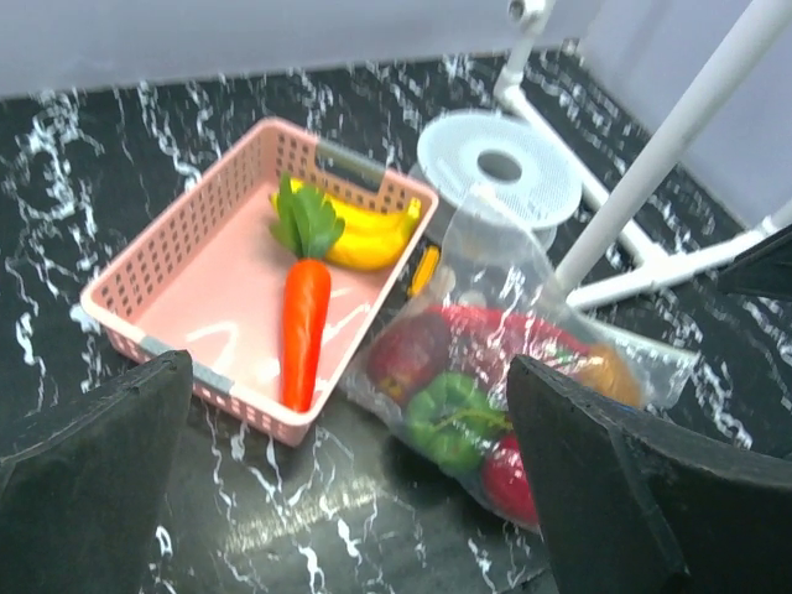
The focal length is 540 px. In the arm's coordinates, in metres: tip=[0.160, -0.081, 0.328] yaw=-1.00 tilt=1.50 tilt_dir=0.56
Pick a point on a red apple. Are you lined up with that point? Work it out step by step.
Red apple: at (505, 483)
Spot straight below the gripper: (276, 566)
Error right in the image ≈ 0.161 m
Error up in the image ≈ 0.050 m
Image right, in the arm's axes = (cos(yaw), sin(yaw)) = (cos(-1.00), sin(-1.00)) = (0.540, -0.841)
Image up, in the arm's axes = (-sin(yaw), cos(yaw)) = (0.841, 0.540)
Move = error right · image right + error up · image up = 0.161 · (0.540, -0.841) + 0.050 · (0.841, 0.540) = (0.129, -0.108) m
Goal = tip + move = (0.160, -0.081) + (0.129, -0.108) = (0.289, -0.189) m
Length of the move = √(0.129² + (-0.108)²) = 0.168 m
Lined up (within 0.02 m)? 0.168 ≥ 0.02, so no
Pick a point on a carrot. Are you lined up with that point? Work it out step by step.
Carrot: at (308, 225)
Spot straight below the gripper: (276, 566)
Error right in the image ≈ 0.002 m
Error up in the image ≈ 0.312 m
Image right, in the arm's axes = (cos(yaw), sin(yaw)) = (cos(-1.00), sin(-1.00)) = (0.540, -0.841)
Image up, in the arm's axes = (-sin(yaw), cos(yaw)) = (0.841, 0.540)
Move = error right · image right + error up · image up = 0.002 · (0.540, -0.841) + 0.312 · (0.841, 0.540) = (0.263, 0.167) m
Goal = tip + move = (0.160, -0.081) + (0.263, 0.167) = (0.423, 0.086) m
Length of the move = √(0.263² + 0.167²) = 0.312 m
Lined up (within 0.02 m)? 0.312 ≥ 0.02, so no
